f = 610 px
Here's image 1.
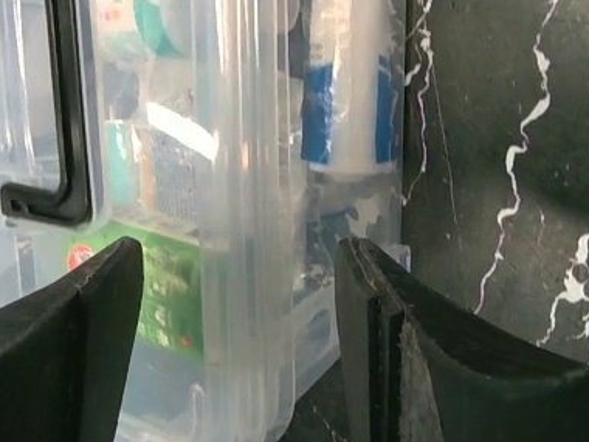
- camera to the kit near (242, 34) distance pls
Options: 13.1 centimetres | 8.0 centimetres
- 13.1 centimetres
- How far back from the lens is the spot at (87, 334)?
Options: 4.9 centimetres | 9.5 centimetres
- 9.5 centimetres
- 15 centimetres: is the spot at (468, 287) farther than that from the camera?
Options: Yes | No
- Yes
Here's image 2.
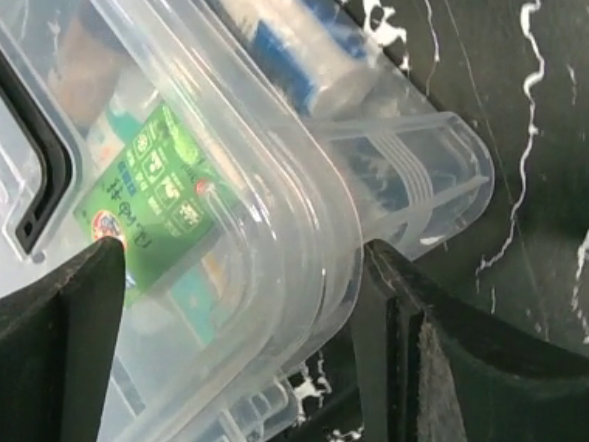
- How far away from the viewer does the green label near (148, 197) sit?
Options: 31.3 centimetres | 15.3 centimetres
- 15.3 centimetres
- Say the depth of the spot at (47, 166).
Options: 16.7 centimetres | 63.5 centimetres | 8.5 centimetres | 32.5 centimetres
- 16.7 centimetres
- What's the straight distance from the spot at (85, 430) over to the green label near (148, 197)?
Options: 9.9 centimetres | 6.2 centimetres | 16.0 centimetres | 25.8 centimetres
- 6.2 centimetres
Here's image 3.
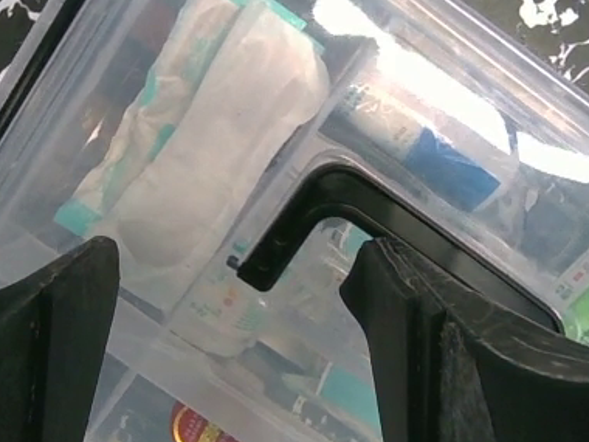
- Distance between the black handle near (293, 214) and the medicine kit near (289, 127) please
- 2.2 centimetres
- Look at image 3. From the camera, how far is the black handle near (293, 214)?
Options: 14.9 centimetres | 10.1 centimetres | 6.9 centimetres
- 14.9 centimetres
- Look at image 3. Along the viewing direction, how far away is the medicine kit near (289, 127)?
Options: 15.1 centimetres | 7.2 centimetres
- 15.1 centimetres
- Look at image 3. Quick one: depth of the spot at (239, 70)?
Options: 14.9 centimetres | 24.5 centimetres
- 14.9 centimetres
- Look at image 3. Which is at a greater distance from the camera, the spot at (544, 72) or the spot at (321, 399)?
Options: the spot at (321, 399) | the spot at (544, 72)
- the spot at (321, 399)
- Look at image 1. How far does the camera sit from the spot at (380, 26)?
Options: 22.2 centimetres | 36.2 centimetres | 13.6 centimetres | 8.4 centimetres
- 22.2 centimetres
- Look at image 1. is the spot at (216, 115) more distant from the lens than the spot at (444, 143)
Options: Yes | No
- No
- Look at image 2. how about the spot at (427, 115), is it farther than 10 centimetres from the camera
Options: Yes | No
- Yes
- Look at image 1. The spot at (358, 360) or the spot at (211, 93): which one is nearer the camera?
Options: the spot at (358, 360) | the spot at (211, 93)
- the spot at (358, 360)
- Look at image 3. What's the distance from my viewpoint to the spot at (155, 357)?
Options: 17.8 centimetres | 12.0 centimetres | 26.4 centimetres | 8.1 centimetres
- 17.8 centimetres
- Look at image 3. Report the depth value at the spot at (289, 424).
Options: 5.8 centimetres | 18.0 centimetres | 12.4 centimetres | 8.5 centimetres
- 18.0 centimetres
